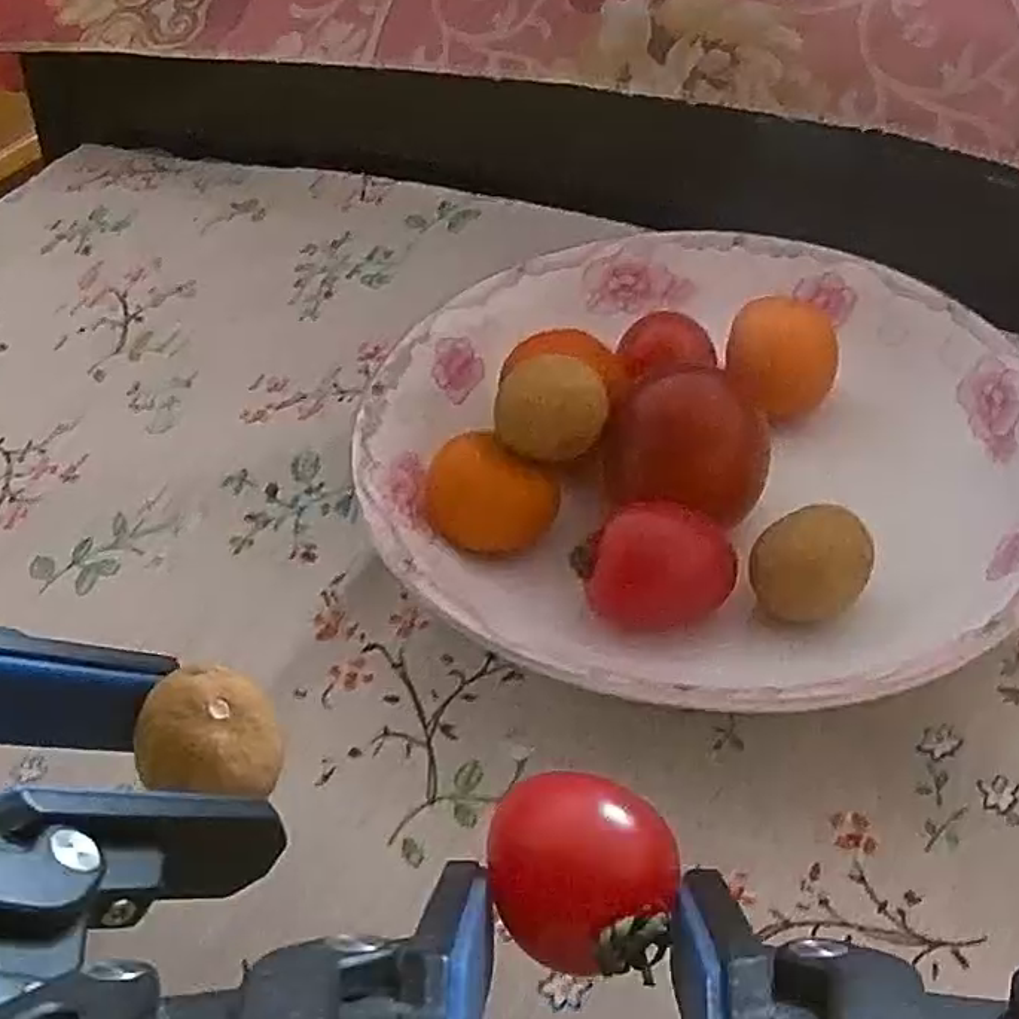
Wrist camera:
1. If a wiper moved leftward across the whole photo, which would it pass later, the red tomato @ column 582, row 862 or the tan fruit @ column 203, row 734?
the tan fruit
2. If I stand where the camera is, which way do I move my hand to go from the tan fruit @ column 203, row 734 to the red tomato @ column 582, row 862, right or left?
right
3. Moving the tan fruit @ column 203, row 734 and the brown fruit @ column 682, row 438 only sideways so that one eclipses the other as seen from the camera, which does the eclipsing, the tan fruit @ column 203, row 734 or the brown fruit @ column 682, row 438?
the tan fruit
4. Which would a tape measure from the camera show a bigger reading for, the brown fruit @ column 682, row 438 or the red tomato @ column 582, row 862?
the brown fruit
